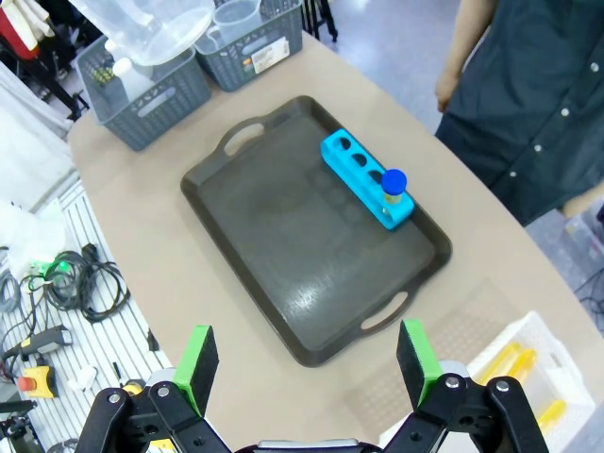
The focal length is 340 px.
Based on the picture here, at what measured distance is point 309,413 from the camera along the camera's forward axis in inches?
18.10

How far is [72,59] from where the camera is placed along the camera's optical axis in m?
2.04

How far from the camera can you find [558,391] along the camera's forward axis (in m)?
0.40

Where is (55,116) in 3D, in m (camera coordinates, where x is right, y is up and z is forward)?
(-1.592, 0.748, 1.707)

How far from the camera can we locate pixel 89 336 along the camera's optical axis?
0.68 m

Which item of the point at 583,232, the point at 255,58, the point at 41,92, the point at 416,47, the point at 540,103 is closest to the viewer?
the point at 540,103

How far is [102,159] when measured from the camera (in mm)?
656

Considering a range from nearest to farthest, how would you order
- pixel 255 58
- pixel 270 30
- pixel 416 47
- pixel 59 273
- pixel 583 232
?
1. pixel 270 30
2. pixel 255 58
3. pixel 59 273
4. pixel 583 232
5. pixel 416 47

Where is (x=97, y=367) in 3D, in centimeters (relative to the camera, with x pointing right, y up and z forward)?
(-47.3, -31.1, 65.0)

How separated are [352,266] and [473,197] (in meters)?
0.24

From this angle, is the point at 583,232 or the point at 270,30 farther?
the point at 583,232

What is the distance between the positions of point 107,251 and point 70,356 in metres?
0.28

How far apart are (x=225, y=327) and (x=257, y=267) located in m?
0.11

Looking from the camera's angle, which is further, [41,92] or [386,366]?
[41,92]

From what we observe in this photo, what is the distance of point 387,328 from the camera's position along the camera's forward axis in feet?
1.59

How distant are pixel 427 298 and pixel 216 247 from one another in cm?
34.8

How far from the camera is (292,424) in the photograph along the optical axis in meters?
0.46

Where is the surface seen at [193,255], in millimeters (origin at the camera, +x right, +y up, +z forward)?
(-184, -38, 559)

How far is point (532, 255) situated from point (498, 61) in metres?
0.33

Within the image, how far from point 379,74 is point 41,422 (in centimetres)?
213.9

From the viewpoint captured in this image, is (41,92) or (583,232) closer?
(583,232)

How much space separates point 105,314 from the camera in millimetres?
676

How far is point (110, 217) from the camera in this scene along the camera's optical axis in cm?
60.5
